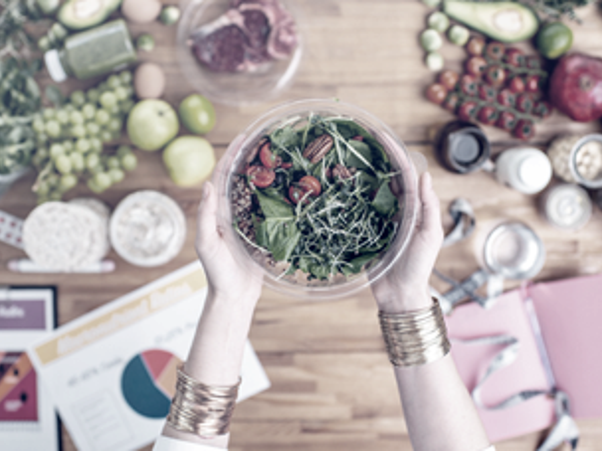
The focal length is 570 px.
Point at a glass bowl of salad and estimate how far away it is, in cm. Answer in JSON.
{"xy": [317, 198], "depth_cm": 51.2}
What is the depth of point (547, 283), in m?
0.79
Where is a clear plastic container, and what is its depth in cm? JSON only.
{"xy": [298, 279], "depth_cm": 55.5}
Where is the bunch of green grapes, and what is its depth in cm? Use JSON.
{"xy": [84, 139], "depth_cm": 74.0}
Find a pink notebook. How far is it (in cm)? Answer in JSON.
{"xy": [569, 353], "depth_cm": 79.1}
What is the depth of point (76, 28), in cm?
75.7
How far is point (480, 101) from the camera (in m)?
0.77
